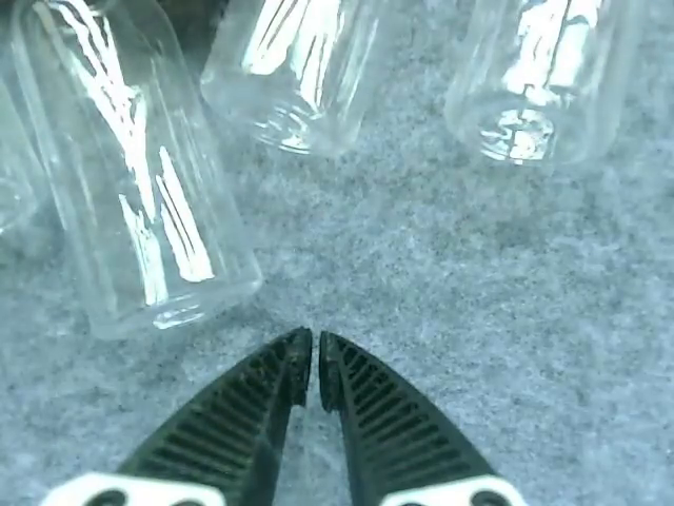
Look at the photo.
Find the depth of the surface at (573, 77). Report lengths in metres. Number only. 0.144
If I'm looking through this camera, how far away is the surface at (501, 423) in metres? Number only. 0.131
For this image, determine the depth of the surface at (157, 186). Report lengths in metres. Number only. 0.145
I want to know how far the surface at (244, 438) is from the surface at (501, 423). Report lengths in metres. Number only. 0.075
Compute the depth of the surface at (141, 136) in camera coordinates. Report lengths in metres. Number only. 0.147
